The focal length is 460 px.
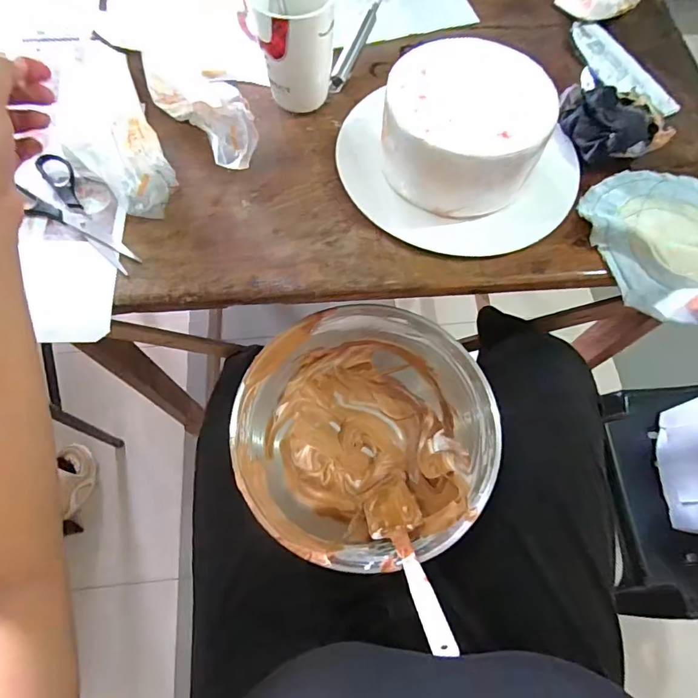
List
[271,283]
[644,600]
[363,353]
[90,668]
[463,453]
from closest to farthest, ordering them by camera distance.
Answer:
[271,283], [463,453], [363,353], [644,600], [90,668]

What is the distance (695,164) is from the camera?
49.7 cm

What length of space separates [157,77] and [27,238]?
0.206 metres

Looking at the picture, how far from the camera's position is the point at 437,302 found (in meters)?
1.318

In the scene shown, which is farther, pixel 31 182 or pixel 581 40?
pixel 581 40

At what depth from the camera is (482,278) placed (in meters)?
0.430

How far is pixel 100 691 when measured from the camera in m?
1.023

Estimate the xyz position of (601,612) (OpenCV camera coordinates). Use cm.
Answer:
(21.8, 22.8, 40.1)

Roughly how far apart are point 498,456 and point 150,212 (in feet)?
1.287

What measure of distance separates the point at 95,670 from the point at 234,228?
111.1 cm

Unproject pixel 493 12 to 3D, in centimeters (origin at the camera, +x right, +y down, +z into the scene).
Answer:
(17.9, -41.6, 57.4)

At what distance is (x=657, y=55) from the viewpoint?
0.553m

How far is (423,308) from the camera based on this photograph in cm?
134.2

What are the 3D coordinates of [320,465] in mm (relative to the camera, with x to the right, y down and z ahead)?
(-30, 122, 484)

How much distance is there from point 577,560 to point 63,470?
1114 mm

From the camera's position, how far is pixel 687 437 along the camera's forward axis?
29.94 inches

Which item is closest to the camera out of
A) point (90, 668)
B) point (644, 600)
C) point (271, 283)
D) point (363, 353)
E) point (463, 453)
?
point (271, 283)

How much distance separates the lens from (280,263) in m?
0.426

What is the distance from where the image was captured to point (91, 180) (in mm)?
459

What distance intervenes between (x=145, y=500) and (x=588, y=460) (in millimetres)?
1090

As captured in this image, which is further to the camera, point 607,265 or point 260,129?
point 260,129

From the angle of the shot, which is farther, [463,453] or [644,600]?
[644,600]

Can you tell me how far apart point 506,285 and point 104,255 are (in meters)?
0.372
